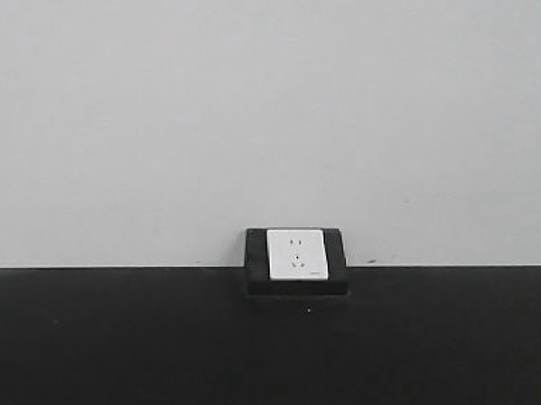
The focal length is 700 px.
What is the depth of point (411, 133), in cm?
101.9
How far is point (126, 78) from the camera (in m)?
0.981
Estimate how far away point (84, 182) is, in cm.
104.7
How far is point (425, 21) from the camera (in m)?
0.959
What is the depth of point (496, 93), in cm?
100.2
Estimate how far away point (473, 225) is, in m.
1.091
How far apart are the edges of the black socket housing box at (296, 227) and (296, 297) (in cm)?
10.8
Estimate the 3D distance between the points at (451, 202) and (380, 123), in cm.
17.7
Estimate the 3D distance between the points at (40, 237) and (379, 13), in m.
0.592
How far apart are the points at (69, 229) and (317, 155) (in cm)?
38.8
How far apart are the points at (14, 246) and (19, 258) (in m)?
0.023
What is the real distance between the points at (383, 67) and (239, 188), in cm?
26.8
